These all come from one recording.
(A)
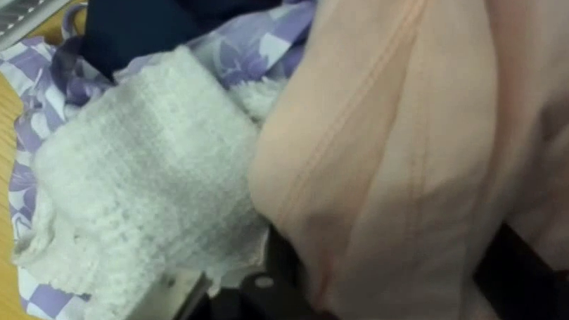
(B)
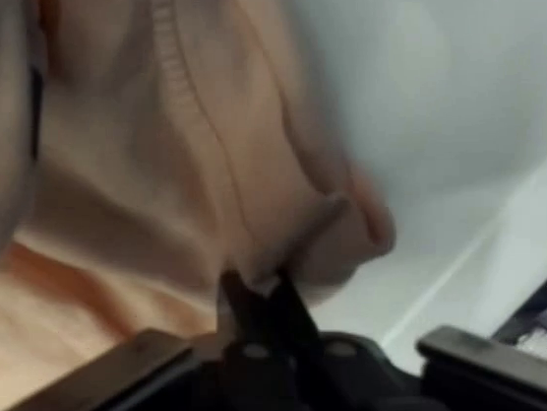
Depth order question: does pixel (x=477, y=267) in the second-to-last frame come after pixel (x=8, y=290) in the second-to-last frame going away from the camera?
nope
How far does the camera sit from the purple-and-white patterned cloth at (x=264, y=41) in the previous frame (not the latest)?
about 6.1 inches
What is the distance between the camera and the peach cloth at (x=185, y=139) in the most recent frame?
about 6.1 inches
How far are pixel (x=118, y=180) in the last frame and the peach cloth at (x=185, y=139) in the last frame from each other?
about 0.7 inches
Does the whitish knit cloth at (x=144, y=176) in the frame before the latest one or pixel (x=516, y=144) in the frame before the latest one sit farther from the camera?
the whitish knit cloth at (x=144, y=176) in the frame before the latest one
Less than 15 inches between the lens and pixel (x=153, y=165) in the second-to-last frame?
yep
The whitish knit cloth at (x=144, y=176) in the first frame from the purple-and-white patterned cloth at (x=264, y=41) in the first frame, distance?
about 2.1 inches
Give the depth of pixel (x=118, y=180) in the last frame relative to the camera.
about 6.1 inches
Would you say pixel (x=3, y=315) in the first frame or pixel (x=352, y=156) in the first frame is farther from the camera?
pixel (x=3, y=315) in the first frame
